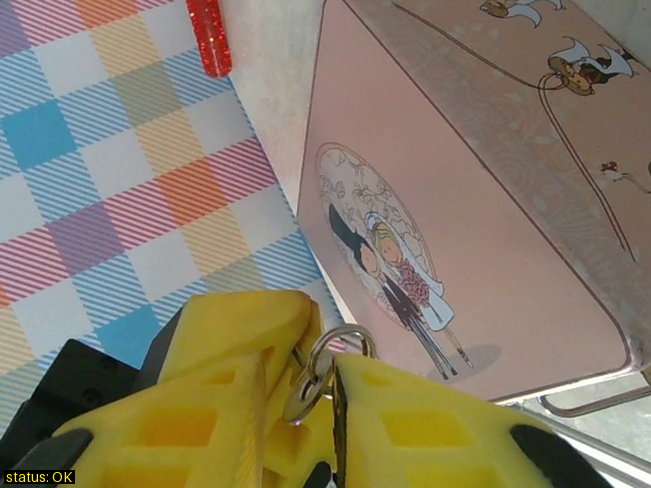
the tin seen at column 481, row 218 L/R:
right
